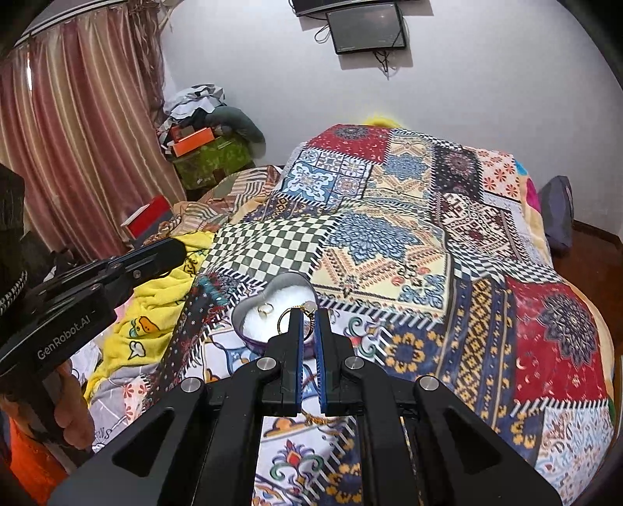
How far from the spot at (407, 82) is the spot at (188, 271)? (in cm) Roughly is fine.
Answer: That's roughly 136 centimetres.
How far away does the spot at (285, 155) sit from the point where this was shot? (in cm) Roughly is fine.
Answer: Looks like 167 centimetres.
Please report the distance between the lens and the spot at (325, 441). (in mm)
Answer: Around 167 millimetres.
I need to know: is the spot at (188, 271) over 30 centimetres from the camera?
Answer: Yep.
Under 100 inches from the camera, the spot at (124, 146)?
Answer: Yep.
